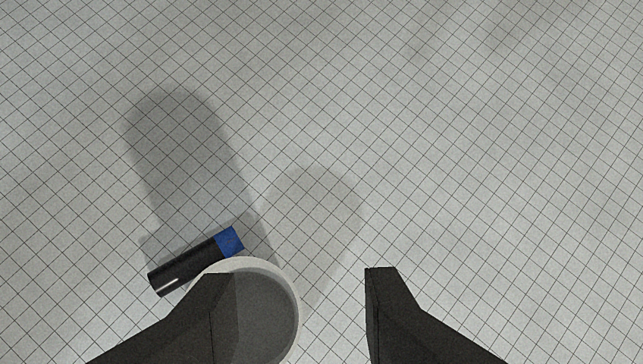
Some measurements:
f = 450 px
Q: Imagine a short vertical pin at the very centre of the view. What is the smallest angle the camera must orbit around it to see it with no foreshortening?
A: 71 degrees
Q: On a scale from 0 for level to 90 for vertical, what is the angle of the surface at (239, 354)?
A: 0 degrees
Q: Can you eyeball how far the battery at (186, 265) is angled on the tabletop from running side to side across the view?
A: 32 degrees
